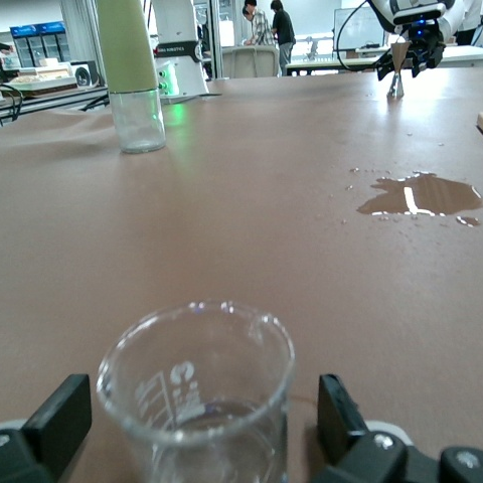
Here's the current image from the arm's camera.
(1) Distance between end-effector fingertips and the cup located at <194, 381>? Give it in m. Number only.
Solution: 0.007
